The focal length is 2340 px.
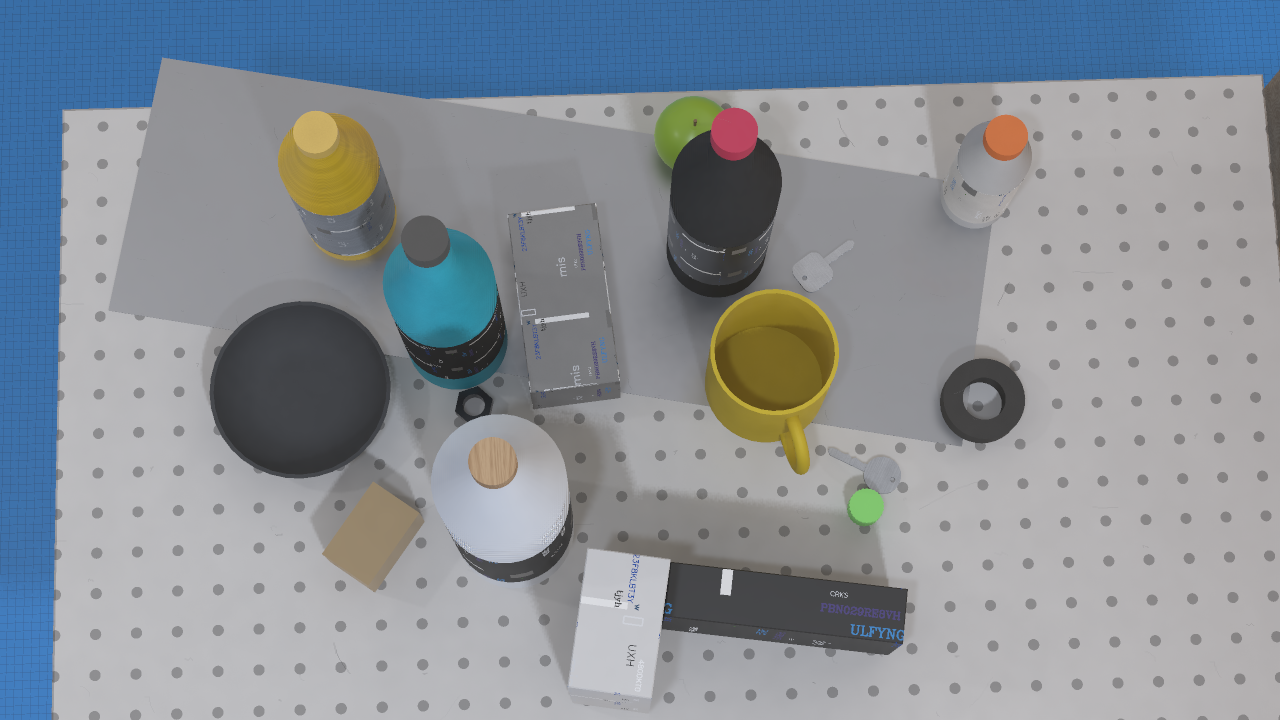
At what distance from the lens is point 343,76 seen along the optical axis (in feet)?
8.687

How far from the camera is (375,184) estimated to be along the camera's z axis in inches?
65.26

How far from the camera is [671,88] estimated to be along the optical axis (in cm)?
264.8

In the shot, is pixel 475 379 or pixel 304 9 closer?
pixel 475 379

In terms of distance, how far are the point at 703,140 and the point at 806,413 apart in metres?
0.224

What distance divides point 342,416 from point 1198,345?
0.649 metres

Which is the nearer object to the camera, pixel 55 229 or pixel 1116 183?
pixel 1116 183

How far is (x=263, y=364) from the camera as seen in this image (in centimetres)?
175.9

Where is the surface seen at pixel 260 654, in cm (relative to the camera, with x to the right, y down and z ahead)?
(-27.9, 21.7, 172.1)

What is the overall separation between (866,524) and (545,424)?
25.1cm

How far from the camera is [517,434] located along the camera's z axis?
1.491 meters

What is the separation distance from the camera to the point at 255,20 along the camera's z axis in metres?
2.661

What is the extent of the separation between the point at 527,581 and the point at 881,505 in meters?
0.267

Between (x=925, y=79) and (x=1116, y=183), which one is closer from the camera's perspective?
(x=1116, y=183)

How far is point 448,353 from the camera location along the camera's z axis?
163.5cm

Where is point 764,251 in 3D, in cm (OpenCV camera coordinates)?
(9.1, -7.9, 171.5)

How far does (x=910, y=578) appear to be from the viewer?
173.6 centimetres
